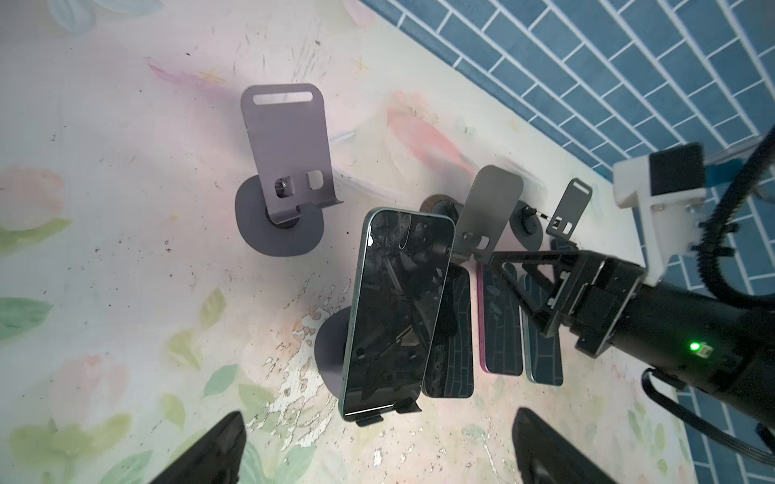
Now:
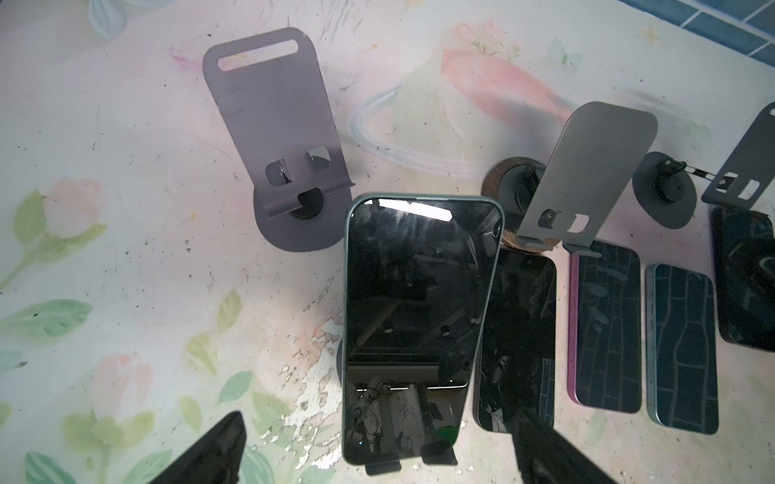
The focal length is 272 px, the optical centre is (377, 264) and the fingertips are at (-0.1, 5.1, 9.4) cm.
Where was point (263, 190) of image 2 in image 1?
[271, 199]
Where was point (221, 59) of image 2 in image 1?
[256, 96]
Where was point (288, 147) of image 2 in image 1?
[294, 168]
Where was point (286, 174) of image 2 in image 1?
[289, 188]
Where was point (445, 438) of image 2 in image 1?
[410, 395]
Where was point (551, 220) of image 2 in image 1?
[466, 239]
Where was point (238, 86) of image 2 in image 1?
[264, 117]
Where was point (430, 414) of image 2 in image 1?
[398, 380]
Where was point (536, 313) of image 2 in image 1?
[456, 308]
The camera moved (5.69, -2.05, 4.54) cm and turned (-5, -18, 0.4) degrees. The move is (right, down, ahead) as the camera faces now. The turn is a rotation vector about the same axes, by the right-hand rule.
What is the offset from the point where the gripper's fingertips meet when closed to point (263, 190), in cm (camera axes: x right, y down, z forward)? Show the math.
Same point in image 1: (271, 199)
Lens distortion: small
Corrected for the turn = (271, 199) rotated by (5, 18, -0.4) degrees = (360, 179)
Disparity in x = 360 - 263 = 97 px
Pixels from centre = 360 - 377 = -17 px
Depth = (focal length · move right - pixels from centre · move ahead) / disparity = (272 · 5.69 - (-17) · 4.54) / 97 = (1547.68 - (-77.18)) / 97 = 1624.86 / 97 = 16.8 cm
Right of the camera ≈ -7.0 cm
Down from the camera ≈ -4.3 cm
Offset = (right, down, depth) - fingertips = (-7.0, -4.3, 16.8) - (-0.1, 5.1, 9.4) = (-6.9, -9.4, 7.4) cm
If I closed now, would that point be between the fingertips? no
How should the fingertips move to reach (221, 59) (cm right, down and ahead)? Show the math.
Same point in image 1: (256, 96)
Lens distortion: small
Corrected for the turn = (256, 96) rotated by (5, 18, -0.4) degrees = (343, 78)
Disparity in x = 343 - 221 = 122 px
Pixels from centre = 343 - 377 = -34 px
Depth = (focal length · move right - pixels from centre · move ahead) / disparity = (272 · 5.69 - (-34) · 4.54) / 122 = (1547.68 - (-154.36)) / 122 = 1702.04 / 122 = 14.0 cm
Right of the camera ≈ -8.0 cm
Down from the camera ≈ -9.9 cm
Offset = (right, down, depth) - fingertips = (-8.0, -9.9, 14.0) - (-0.1, 5.1, 9.4) = (-7.9, -15.0, 4.6) cm
If I closed now, would that point be between the fingertips? no
